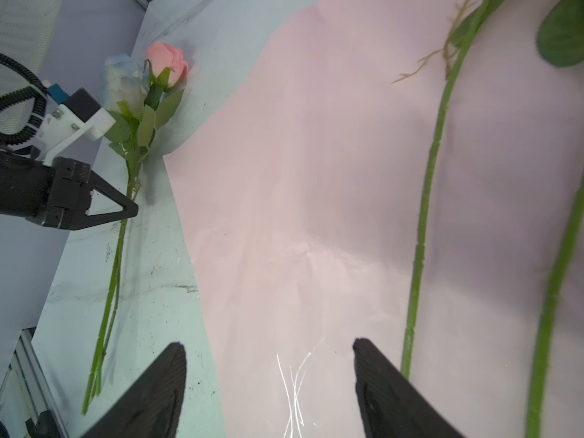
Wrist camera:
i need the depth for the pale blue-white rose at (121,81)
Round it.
approx. 35 cm
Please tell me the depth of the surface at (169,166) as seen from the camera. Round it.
approx. 34 cm
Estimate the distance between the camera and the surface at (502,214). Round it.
approx. 17 cm
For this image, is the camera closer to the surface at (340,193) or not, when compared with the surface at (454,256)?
no
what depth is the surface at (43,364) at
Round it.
approx. 40 cm
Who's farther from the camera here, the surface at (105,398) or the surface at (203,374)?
the surface at (105,398)
